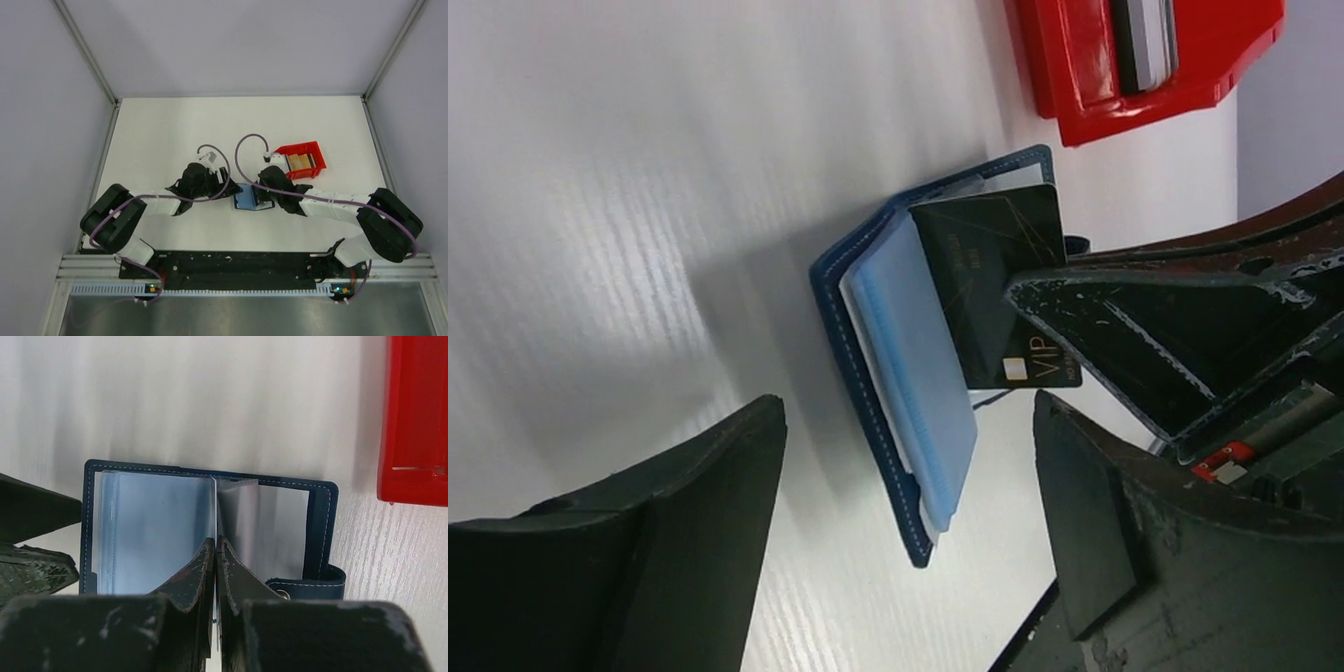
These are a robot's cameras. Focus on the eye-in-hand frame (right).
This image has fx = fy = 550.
Operator: The dark credit card at [985, 273]: nearer than 13 centimeters to the end effector's fingertips?
Robot: yep
